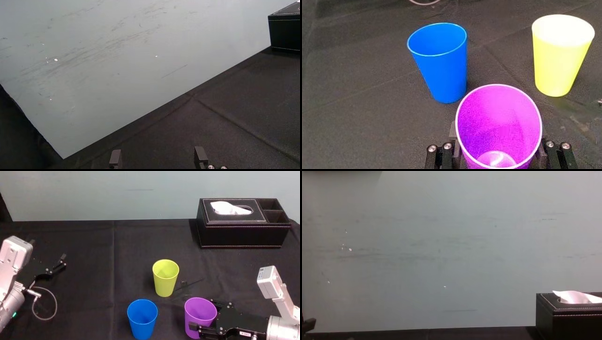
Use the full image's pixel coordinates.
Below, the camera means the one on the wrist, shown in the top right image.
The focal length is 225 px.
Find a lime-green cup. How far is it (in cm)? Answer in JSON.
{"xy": [561, 54], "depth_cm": 21.8}
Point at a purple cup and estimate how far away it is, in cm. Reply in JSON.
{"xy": [498, 128], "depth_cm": 18.9}
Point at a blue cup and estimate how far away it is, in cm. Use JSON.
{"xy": [439, 62], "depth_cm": 22.0}
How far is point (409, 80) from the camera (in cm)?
30.8
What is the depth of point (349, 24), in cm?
45.0
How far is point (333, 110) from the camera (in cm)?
27.5
